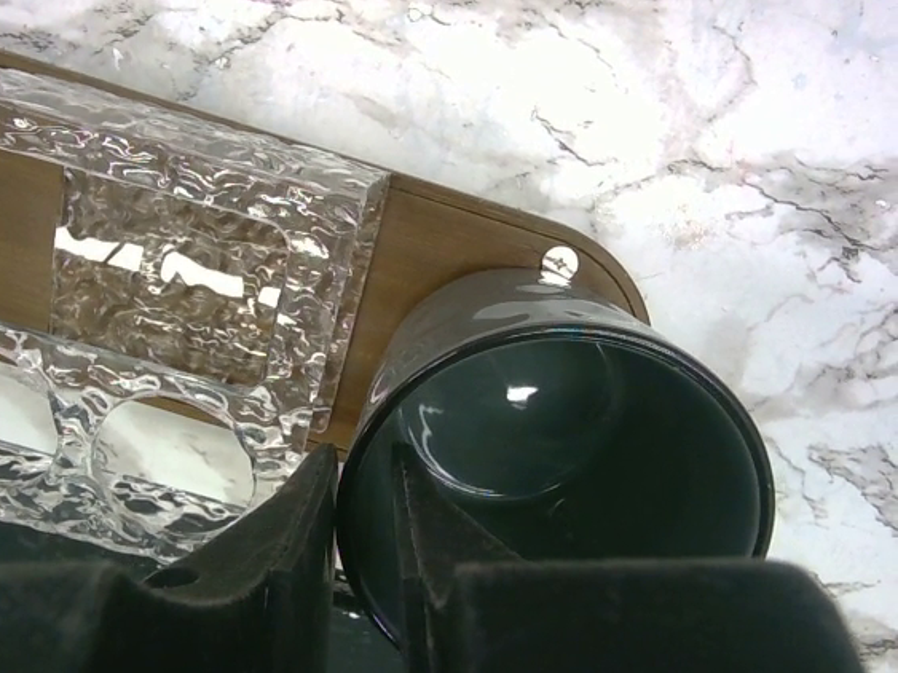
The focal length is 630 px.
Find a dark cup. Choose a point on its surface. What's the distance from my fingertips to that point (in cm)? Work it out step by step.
Where the fingertips would meet: pixel (368, 460), depth ~ 14.9 cm
Dark cup: pixel (552, 417), depth ~ 21.0 cm
Ahead = object depth - fingertip depth = 21.0 - 14.9 = 6.1 cm
Right of the fingertips ~ 6.0 cm
Down from the fingertips ~ -0.6 cm
Total distance = sqrt(ahead**2 + right**2 + down**2) = sqrt(6.1**2 + 6.0**2 + (-0.6)**2) = 8.6 cm
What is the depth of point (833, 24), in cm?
19.5
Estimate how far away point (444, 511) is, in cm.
10.0
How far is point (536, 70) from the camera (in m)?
0.204
